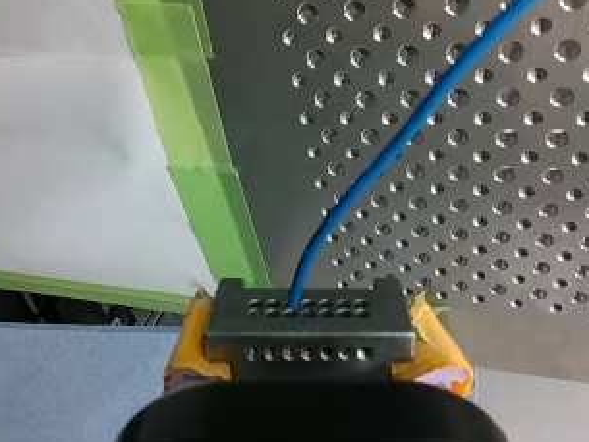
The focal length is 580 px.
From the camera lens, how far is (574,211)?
0.272m

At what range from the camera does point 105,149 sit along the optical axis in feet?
1.134

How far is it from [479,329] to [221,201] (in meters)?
0.174

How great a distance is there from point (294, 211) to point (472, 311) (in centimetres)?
12.2

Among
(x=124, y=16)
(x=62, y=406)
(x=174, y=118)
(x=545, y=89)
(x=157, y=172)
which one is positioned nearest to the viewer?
(x=545, y=89)

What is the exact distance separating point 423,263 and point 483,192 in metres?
0.061

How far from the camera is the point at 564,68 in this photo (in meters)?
0.228

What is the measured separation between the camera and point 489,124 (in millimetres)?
255

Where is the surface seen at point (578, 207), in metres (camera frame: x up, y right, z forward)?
(0.006, 0.132, 0.270)

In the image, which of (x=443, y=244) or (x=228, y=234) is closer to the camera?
(x=443, y=244)

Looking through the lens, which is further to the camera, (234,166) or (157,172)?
(157,172)

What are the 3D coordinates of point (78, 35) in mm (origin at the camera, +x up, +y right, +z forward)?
(93, -108, 296)

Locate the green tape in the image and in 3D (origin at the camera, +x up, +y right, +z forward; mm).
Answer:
(205, 184), at (21, -51, 335)

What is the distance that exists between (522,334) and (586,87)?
16.5 centimetres

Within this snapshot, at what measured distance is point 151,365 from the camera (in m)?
0.467

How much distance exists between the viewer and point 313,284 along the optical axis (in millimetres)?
369

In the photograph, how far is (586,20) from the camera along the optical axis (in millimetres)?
214

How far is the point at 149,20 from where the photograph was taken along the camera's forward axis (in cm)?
27.2
